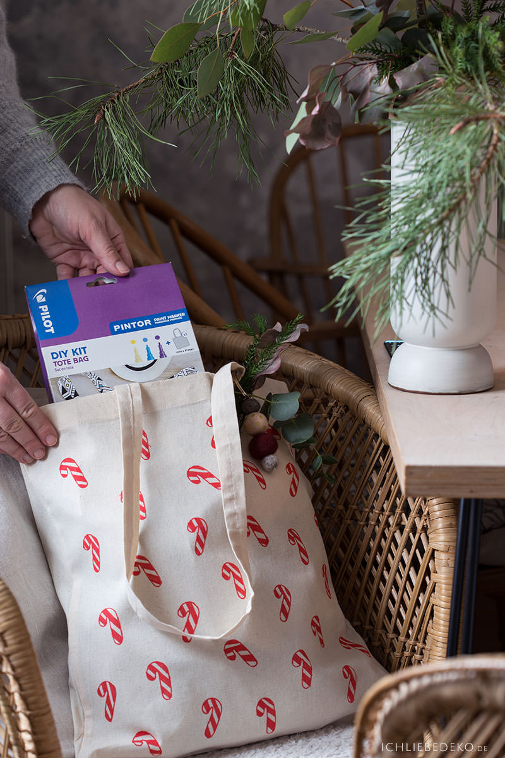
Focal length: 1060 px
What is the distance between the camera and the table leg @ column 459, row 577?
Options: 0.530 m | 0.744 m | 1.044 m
1.044 m
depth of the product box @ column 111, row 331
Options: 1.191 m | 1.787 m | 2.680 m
1.191 m
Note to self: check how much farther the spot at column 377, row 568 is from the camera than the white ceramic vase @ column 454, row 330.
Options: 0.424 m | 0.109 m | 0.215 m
0.215 m
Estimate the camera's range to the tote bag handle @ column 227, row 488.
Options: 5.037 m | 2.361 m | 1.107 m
1.107 m
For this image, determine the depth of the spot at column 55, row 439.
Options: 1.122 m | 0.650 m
1.122 m
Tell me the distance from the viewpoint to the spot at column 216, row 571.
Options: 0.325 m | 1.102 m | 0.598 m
1.102 m
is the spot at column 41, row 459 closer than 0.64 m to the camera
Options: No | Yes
No
